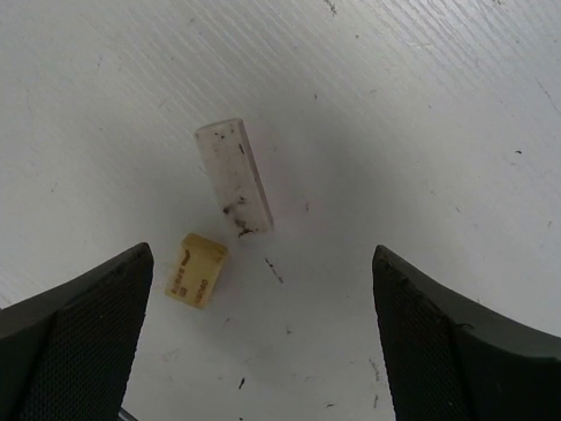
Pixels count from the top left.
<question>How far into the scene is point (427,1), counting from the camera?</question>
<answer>Roughly 17.6 cm</answer>
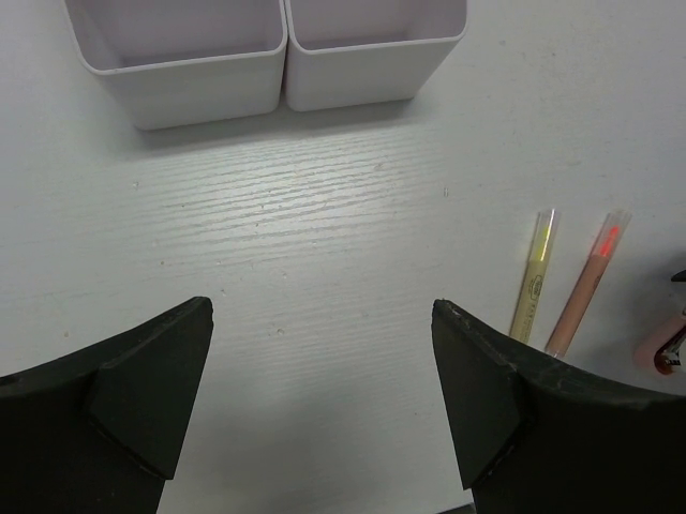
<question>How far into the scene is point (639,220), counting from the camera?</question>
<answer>Roughly 30.7 cm</answer>
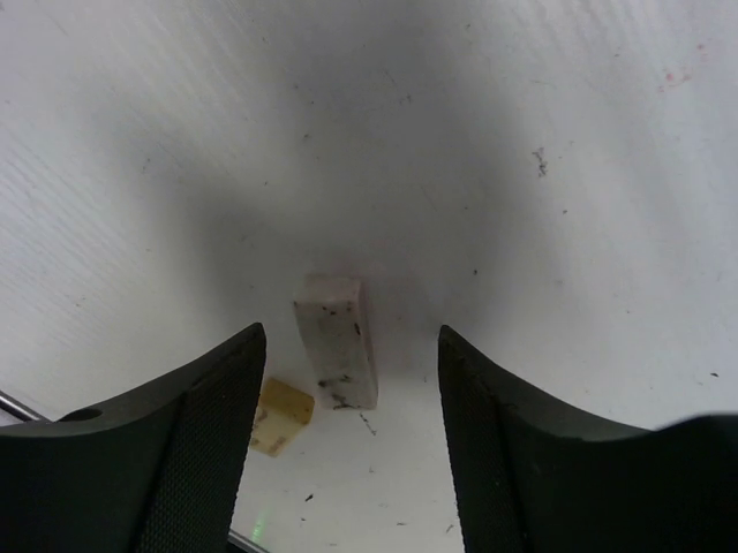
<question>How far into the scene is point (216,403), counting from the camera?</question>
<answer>Roughly 9.9 cm</answer>
